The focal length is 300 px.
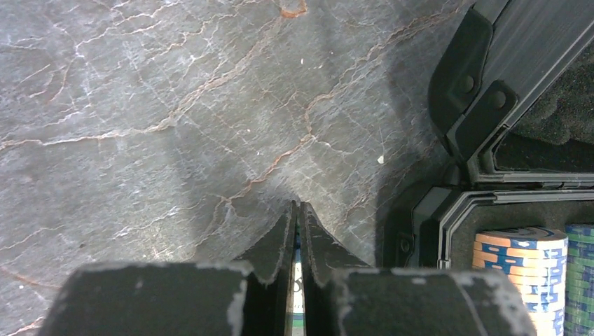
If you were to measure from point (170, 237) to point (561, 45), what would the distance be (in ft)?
0.502

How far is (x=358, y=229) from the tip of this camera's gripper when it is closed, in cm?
3.8

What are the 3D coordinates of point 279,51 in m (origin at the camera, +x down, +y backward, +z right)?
(-0.056, -0.145, -0.011)

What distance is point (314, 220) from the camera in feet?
0.375

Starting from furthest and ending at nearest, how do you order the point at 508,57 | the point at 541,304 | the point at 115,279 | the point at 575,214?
the point at 575,214 → the point at 541,304 → the point at 508,57 → the point at 115,279

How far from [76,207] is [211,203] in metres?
0.054

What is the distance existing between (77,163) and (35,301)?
5.9 centimetres

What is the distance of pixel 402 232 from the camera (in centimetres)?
14.0

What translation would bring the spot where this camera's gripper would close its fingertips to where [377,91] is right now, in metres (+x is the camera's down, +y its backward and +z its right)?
(-0.060, -0.012, 0.042)

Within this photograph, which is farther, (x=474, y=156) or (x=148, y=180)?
(x=148, y=180)

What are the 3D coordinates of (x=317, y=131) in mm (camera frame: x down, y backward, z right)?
(-19, -153, 8)

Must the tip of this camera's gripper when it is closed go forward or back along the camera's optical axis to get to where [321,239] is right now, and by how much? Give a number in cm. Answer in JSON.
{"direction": "back", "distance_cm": 5.5}

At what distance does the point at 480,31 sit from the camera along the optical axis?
0.098 meters

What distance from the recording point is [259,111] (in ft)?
0.474

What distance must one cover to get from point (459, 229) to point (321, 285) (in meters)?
0.098

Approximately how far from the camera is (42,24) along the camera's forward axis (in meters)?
0.118

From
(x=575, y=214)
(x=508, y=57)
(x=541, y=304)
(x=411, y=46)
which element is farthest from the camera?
(x=411, y=46)

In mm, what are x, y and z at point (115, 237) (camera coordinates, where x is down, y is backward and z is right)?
(30, -131, -81)

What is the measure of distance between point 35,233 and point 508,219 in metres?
0.196

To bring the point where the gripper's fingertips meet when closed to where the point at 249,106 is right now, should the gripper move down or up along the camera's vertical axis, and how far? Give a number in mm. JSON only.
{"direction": "up", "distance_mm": 48}

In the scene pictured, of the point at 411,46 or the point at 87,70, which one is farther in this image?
the point at 411,46

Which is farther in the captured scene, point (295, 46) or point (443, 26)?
point (443, 26)

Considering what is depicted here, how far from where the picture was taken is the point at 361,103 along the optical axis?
0.521 feet

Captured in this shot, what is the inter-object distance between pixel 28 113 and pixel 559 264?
0.698 feet

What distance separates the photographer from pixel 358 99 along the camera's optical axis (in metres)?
0.158

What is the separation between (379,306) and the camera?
31 mm

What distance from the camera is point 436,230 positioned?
0.119 metres
